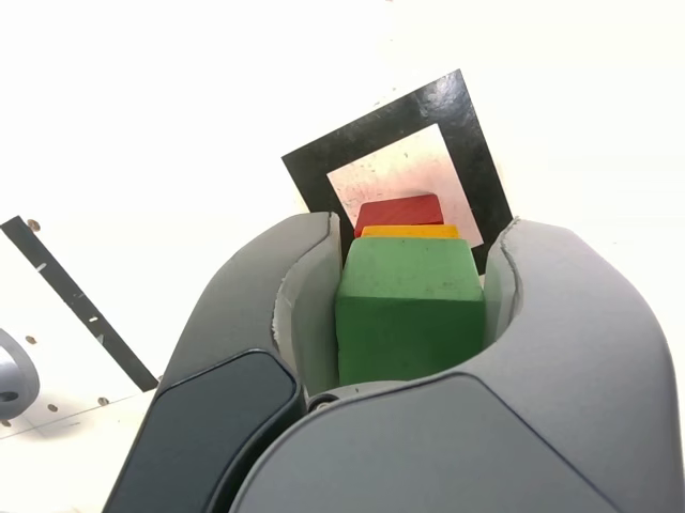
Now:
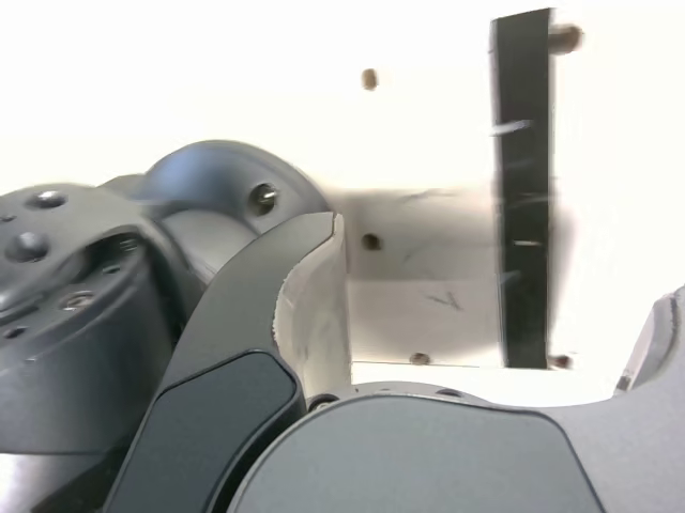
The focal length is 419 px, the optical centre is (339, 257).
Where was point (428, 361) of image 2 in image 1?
[108, 402]
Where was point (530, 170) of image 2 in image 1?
[65, 284]
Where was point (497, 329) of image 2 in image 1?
[121, 371]
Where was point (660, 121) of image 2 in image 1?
[93, 248]
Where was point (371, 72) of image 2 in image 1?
out of view
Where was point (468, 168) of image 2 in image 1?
[40, 290]
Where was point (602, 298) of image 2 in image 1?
[147, 338]
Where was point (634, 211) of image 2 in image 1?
[119, 290]
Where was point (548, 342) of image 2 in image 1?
[148, 370]
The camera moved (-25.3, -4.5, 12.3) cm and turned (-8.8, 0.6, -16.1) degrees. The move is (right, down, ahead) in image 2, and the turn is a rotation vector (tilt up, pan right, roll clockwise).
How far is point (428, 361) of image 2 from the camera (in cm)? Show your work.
Match in image 1: (108, 402)
Lens distortion: small
Without the rotation = (108, 402) rotated by (8.8, -0.6, 16.1) degrees = (87, 267)
Disparity in x = 87 - 428 = -341 px
Pixels from centre = 87 - 339 = -252 px
Depth = (focal length × move right - pixels from centre × move ahead) / disparity = (419 × (-25.3) - (-252) × 12.3) / (-341) = (-10600.7 - (-3099.6)) / (-341) = -7501.1 / (-341) = 22.0 cm
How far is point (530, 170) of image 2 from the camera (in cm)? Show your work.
Match in image 1: (65, 284)
Lens distortion: small
Without the rotation = (65, 284) rotated by (8.8, -0.6, 16.1) degrees = (67, 141)
Disparity in x = 67 - 530 = -463 px
Pixels from centre = 67 - 339 = -272 px
Depth = (focal length × move right - pixels from centre × move ahead) / disparity = (419 × (-25.3) - (-272) × 12.3) / (-463) = (-10600.7 - (-3345.6)) / (-463) = -7255.1 / (-463) = 15.7 cm
